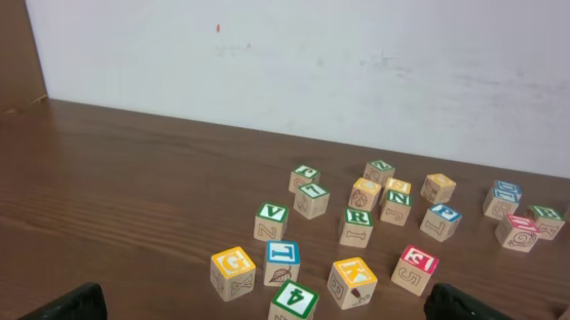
fingertip distance (the butterfly cube near [282, 250]) (mm): 216
the yellow-faced cube near [353, 280] L/R: right
gripper advance to level with the yellow-faced cube near [353, 280] (mm): 150
